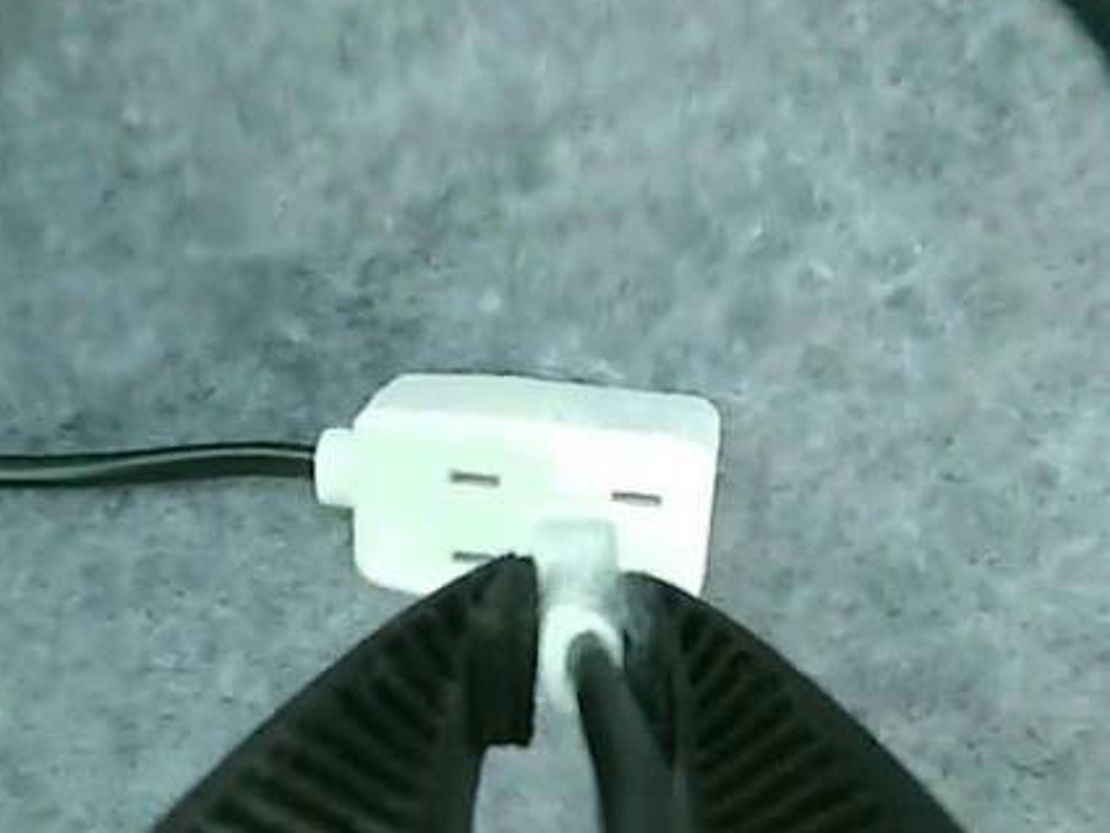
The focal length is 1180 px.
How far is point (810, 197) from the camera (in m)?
0.147
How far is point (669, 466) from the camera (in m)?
0.148
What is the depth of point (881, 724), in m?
0.176
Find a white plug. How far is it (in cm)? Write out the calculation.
Pixel: (453, 468)
Edge pixels: (317, 485), (714, 485)
Size in the image = 714 − 317 = 397 px
Physical size ≈ 5.2 cm
Depth = focal length × physical size ÷ size in the image = 1180 × 5.2 ÷ 397 = 15.5 cm
